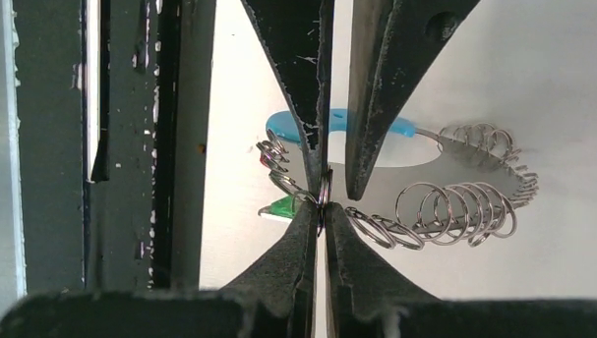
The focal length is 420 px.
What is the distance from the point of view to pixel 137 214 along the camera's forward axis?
0.349 metres

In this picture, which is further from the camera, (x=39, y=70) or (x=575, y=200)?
(x=39, y=70)

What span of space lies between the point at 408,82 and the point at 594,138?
229mm

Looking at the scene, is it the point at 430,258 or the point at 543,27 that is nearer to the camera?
the point at 543,27

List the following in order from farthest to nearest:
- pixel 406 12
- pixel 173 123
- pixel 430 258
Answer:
pixel 173 123
pixel 430 258
pixel 406 12

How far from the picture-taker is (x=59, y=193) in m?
0.358

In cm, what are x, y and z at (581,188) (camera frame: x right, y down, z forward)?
(19.2, 1.3, 27.2)

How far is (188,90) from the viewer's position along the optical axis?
1.074 feet

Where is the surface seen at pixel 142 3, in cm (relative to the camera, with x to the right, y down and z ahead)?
(-11.2, -11.9, 30.8)

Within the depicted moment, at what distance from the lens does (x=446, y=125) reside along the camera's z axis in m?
0.282

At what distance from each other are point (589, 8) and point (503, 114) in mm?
81

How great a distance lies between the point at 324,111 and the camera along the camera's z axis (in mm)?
120

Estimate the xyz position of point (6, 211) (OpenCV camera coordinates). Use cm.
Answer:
(-24.8, 3.6, 37.5)

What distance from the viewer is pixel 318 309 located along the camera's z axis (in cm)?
6.6

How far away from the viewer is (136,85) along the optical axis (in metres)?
0.324

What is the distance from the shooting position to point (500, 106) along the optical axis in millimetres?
272

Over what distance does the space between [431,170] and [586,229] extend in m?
0.117

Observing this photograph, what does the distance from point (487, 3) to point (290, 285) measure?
0.252 m

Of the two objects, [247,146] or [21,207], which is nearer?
[247,146]

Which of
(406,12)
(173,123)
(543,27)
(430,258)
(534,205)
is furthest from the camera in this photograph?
(173,123)

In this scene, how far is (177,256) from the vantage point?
0.363 meters

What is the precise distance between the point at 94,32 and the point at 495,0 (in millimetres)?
283

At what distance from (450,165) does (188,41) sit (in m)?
0.210
